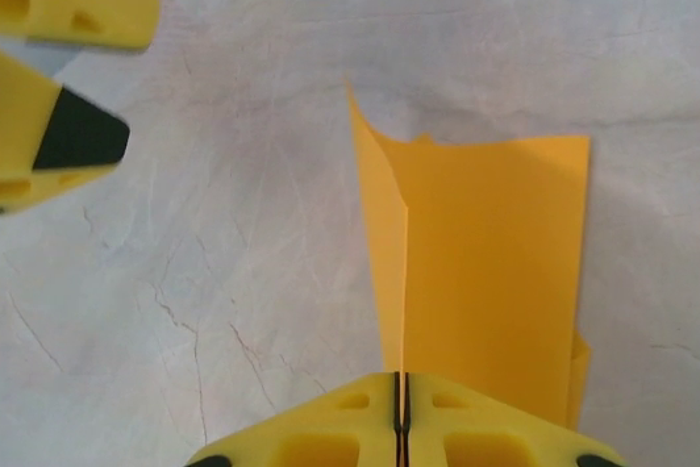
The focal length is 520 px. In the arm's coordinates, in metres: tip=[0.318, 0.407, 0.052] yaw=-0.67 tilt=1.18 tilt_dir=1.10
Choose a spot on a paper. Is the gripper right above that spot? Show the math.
Paper: pixel (494, 258)
Spot straight below the gripper: (476, 450)
Offset right in the picture ≈ 0.011 m
Offset up in the picture ≈ 0.047 m
Picture right, in the arm's axes = (cos(yaw), sin(yaw)) = (cos(-0.67), sin(-0.67)) = (0.784, -0.621)
Picture up, in the arm's axes = (-sin(yaw), cos(yaw)) = (0.621, 0.784)
Move = offset right × picture right + offset up × picture up = 0.011 × (0.784, -0.621) + 0.047 × (0.621, 0.784) = (0.038, 0.030) m
New position = tip + move = (0.318, 0.407) + (0.038, 0.030) = (0.356, 0.437) m
Length of the move = √(0.038² + 0.030²) = 0.048 m
Lined up (within 0.02 m)? 0.048 ≥ 0.02, so no
